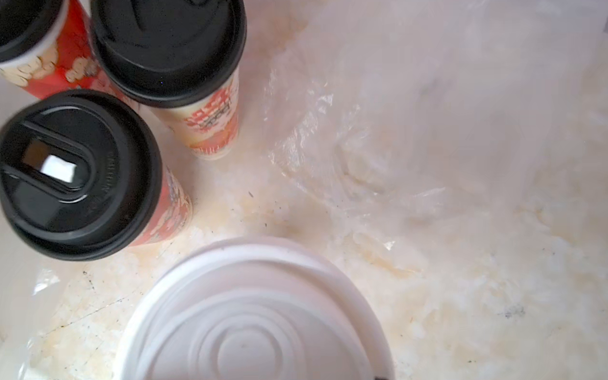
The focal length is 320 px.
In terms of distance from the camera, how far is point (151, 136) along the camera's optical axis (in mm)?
174

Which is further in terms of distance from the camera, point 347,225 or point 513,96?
point 513,96

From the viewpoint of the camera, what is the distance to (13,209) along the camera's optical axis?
0.141 meters

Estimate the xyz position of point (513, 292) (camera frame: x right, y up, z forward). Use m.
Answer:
(0.210, -0.101, 0.369)

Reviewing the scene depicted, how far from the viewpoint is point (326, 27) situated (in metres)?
0.391

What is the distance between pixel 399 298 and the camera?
349 millimetres

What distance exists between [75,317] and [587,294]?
1.746ft

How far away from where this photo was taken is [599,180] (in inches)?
15.97

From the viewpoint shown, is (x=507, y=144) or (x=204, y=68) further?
(x=507, y=144)

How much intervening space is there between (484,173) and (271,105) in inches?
9.32

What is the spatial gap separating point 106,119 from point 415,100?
0.325 m

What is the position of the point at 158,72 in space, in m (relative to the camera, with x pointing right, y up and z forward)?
(-0.078, 0.059, 0.168)

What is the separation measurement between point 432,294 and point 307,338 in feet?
0.985

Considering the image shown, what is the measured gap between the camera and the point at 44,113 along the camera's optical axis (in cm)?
15.2

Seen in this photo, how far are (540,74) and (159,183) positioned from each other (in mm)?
428

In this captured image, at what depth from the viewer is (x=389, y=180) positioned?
0.370m

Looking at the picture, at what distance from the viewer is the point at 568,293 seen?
37.8cm

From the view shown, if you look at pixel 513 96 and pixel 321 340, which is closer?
pixel 321 340

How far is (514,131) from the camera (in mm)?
401

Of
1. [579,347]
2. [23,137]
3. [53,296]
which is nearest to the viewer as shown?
[23,137]

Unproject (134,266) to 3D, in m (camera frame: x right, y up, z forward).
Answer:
(-0.180, -0.075, 0.312)

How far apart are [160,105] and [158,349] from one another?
13.8 cm

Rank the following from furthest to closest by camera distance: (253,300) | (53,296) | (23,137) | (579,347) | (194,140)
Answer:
1. (579,347)
2. (53,296)
3. (194,140)
4. (23,137)
5. (253,300)
